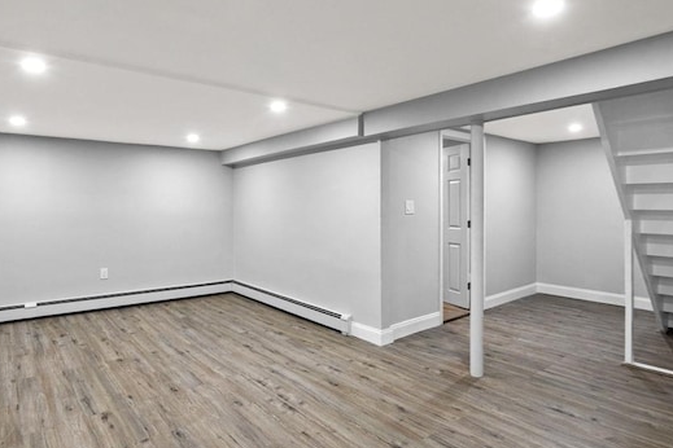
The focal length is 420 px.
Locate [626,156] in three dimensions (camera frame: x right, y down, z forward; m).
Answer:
(2.30, -0.54, 3.28)

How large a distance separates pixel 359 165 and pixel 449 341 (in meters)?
1.95

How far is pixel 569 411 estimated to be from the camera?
2692mm

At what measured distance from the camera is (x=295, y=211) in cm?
512

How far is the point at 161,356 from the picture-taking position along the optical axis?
370cm

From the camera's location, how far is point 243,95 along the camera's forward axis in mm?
3181

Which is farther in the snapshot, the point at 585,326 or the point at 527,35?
the point at 585,326

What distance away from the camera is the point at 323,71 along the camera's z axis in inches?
105

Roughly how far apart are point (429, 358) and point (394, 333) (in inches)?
20.6

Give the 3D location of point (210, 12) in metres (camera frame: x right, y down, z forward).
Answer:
(-0.57, -0.95, 1.84)

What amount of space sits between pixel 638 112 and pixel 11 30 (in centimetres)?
392

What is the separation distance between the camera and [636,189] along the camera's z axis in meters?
3.47

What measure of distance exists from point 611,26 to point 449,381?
2485mm

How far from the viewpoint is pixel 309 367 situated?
3441 millimetres

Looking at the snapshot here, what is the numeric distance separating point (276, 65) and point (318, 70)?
271 millimetres

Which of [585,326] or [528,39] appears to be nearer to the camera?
[528,39]

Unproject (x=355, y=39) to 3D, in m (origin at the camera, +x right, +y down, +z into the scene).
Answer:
(0.10, -0.97, 2.15)

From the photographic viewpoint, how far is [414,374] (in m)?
3.27

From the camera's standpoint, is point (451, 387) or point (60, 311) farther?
point (60, 311)

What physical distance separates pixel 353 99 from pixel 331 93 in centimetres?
24

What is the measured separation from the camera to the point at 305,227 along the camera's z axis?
16.2 feet

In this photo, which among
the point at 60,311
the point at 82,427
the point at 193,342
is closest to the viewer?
the point at 82,427

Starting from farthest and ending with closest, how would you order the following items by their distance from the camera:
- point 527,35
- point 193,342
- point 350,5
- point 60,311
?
point 60,311, point 193,342, point 527,35, point 350,5
